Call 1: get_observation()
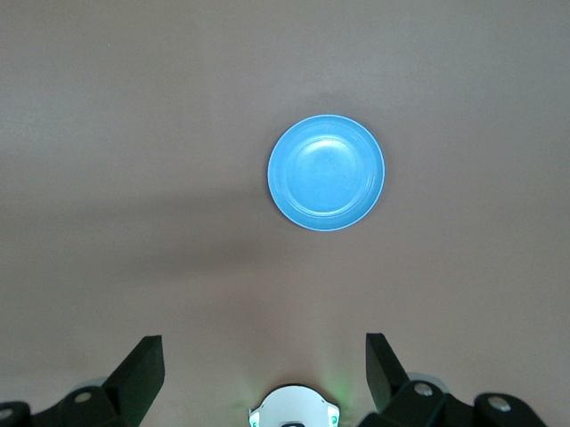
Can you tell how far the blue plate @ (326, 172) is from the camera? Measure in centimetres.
59.7 cm from the camera.
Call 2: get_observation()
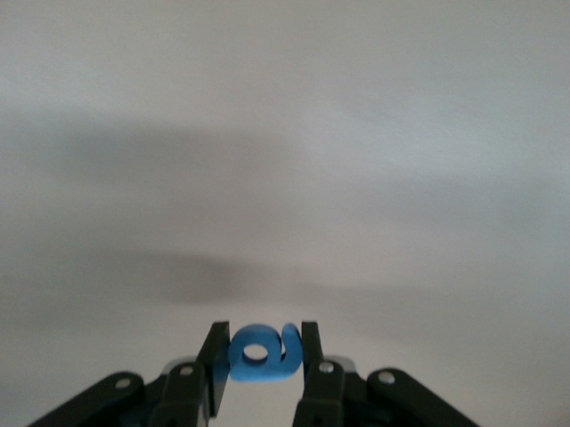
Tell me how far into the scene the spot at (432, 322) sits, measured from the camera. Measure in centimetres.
Somewhere near 24.2 cm.
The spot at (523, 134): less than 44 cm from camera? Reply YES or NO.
YES
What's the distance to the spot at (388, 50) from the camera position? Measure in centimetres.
It's 20.4 cm away.
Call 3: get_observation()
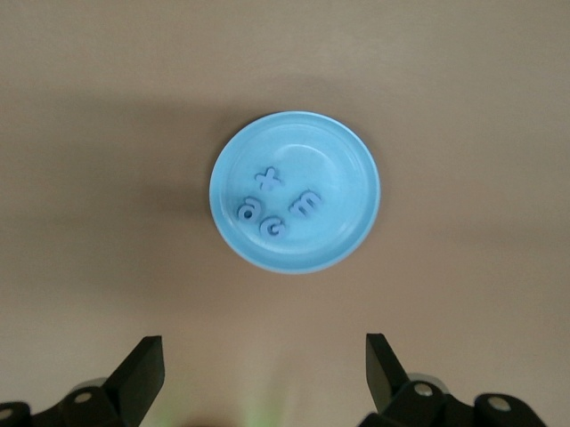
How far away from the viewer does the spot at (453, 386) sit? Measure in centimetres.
Depth: 54.0 cm.
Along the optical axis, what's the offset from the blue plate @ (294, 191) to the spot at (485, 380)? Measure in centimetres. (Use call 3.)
by 12.6 cm
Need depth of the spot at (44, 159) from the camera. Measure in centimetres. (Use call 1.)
The depth is 59.8 cm.
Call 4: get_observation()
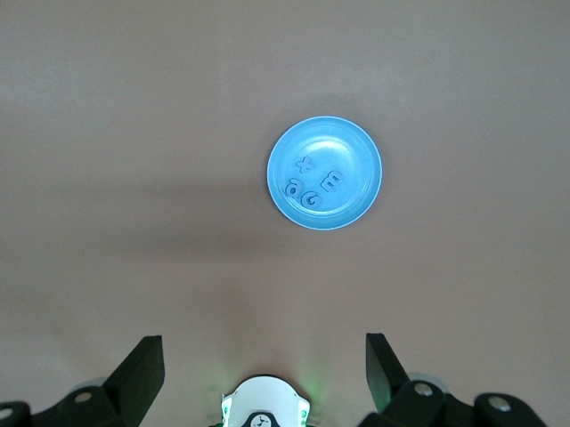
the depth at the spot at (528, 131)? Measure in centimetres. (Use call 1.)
The spot at (528, 131) sits about 58.4 cm away.
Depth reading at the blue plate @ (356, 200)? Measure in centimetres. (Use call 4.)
Roughly 61.2 cm from the viewpoint.
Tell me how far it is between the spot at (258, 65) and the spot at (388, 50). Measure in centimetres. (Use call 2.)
That's roughly 7.8 cm.
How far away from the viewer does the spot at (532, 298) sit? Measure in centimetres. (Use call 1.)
Somewhere near 66.2 cm.
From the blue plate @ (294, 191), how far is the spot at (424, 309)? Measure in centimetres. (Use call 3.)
I'd say 25.5 cm.
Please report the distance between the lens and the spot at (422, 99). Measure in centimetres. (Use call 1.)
I'd say 57.2 cm.
